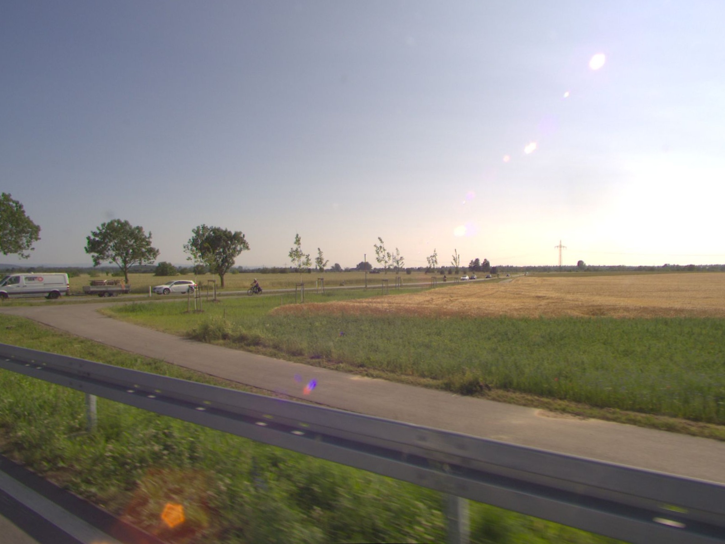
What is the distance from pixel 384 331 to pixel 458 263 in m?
57.2

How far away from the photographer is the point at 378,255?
51.0 m

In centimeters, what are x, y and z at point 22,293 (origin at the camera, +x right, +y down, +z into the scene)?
(-2905, 175, 3955)

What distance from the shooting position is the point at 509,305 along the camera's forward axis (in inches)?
1425

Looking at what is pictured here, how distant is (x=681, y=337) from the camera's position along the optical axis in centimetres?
2068

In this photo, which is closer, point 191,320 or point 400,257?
point 191,320

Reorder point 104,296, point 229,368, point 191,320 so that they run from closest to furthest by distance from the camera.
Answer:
point 229,368
point 191,320
point 104,296

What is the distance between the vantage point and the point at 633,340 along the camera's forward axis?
1935 cm

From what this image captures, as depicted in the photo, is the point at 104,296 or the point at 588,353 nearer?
the point at 588,353

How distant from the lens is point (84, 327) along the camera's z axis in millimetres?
21891

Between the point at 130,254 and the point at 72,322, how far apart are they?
143 feet

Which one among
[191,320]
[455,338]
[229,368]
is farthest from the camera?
[191,320]

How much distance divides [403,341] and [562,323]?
35.1ft

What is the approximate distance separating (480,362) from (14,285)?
42574 mm

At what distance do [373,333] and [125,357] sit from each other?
1005 centimetres

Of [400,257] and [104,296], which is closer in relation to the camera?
[104,296]

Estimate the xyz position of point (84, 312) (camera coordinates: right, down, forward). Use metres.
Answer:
(-16.78, 2.36, 27.74)

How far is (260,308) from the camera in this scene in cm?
3192

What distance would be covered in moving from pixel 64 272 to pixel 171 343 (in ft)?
103

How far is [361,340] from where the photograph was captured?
1889 centimetres

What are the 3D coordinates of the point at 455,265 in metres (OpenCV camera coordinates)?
(16.21, -1.01, 76.77)

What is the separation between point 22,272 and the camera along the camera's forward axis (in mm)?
39862

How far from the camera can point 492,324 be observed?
23.5 m
